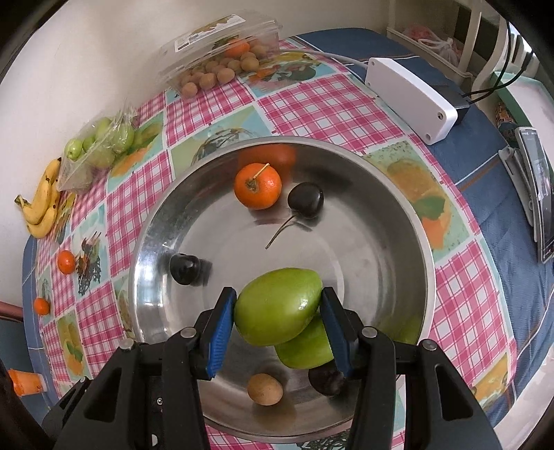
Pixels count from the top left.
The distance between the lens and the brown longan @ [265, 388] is 12.0cm.
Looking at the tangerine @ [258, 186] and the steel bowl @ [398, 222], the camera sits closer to the steel bowl.
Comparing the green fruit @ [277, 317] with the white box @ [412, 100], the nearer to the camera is the green fruit.
